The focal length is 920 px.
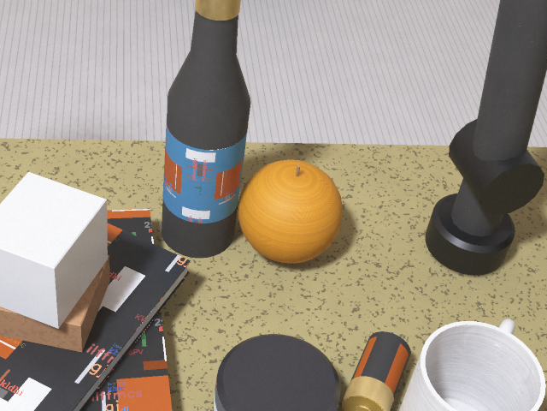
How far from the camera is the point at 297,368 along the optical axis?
633mm

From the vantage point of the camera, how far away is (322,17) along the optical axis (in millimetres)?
2144

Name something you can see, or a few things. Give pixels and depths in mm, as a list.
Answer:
- mug (475, 371): 641 mm
- battery (378, 373): 641 mm
- box (41, 249): 563 mm
- bottle (206, 136): 654 mm

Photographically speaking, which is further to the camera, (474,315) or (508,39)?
(474,315)

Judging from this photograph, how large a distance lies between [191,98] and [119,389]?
20.3 cm

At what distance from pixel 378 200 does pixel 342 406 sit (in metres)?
0.23

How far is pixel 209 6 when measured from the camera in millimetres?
599

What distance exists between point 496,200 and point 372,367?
0.17 m

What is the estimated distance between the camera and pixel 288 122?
72.89 inches

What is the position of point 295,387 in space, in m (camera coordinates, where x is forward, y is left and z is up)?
(0.622, -0.015, -0.122)

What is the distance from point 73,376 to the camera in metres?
0.61

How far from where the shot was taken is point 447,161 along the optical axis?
2.843 ft

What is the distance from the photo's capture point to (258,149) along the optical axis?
847mm

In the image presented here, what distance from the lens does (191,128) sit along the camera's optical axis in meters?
0.65

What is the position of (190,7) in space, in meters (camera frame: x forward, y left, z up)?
(2.107, 0.190, 0.450)

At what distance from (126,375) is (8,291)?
99 mm
